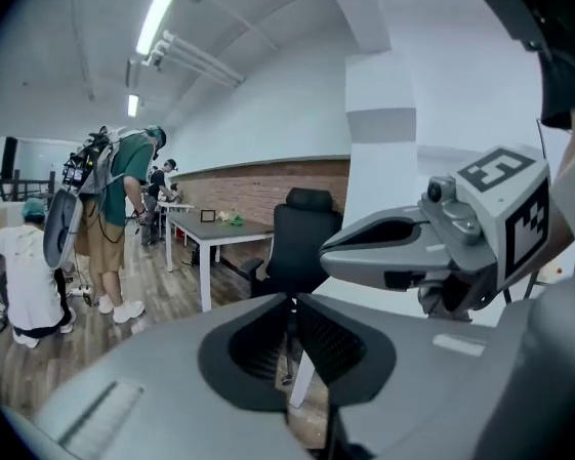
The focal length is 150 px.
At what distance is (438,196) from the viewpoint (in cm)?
9.7

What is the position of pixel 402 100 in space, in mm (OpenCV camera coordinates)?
(624, -699, 560)

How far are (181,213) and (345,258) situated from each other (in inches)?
81.47

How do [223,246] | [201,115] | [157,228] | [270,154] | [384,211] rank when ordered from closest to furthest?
[384,211]
[270,154]
[223,246]
[201,115]
[157,228]

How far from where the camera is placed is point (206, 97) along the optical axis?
2448mm

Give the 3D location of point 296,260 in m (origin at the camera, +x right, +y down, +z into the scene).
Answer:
(0.066, 0.224, 1.119)

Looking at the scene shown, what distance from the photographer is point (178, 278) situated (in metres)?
1.65

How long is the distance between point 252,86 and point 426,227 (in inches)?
97.71

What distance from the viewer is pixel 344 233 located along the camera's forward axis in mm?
153

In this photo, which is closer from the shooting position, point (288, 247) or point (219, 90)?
point (288, 247)

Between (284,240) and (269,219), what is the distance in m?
0.58

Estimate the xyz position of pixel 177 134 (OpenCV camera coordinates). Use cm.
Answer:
(-329.4, -276.8, 360.1)

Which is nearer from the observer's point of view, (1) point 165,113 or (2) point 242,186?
(2) point 242,186

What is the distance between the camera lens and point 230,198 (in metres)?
2.11

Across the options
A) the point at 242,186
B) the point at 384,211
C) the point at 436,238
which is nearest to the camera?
the point at 436,238

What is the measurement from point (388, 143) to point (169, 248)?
7.941ft

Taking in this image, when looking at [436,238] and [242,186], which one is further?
[242,186]

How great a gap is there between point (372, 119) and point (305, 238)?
90.5cm

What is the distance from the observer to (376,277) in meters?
0.11

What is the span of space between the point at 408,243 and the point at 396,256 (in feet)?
0.06

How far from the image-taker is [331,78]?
0.97m

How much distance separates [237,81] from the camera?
5.642ft

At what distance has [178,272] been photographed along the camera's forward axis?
5.828 feet
